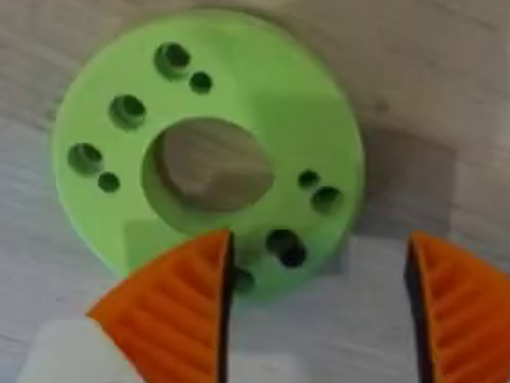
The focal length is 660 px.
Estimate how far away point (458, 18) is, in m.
0.186
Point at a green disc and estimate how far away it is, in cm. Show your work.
Pixel: (207, 64)
Opposite edges: (57, 120), (363, 177)
Span in pixels = √((363 − 57)² + (177 − 120)²) = 311 px
True span ≈ 8.5 cm
Distance from the camera = focal length × true span ÷ span in pixels = 660 × 8.5 ÷ 311 = 18.0 cm
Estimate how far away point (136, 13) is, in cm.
18.4
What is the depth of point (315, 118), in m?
0.181
